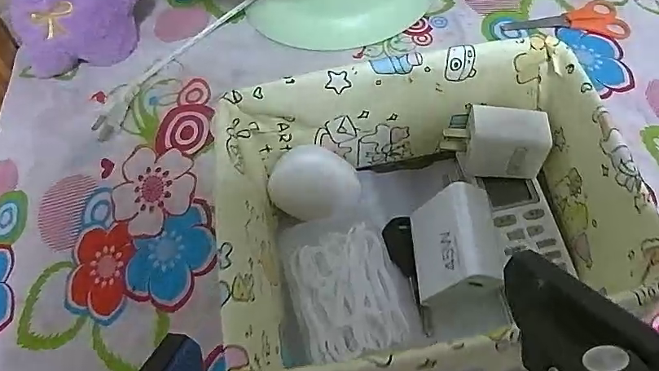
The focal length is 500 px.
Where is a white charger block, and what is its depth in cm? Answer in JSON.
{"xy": [507, 142], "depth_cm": 27.3}
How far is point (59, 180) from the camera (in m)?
0.34
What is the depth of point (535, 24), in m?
0.42
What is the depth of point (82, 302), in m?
0.29
